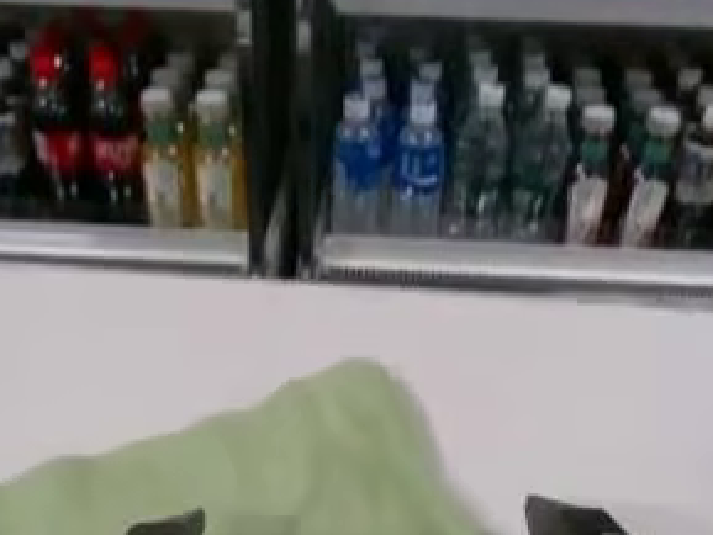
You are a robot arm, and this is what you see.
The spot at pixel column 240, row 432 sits 25.5 cm from the camera.
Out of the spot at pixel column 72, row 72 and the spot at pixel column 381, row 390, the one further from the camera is the spot at pixel column 72, row 72.
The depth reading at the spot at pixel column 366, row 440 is 25.3 cm.
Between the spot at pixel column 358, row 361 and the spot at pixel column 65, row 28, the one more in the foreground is the spot at pixel column 358, row 361.
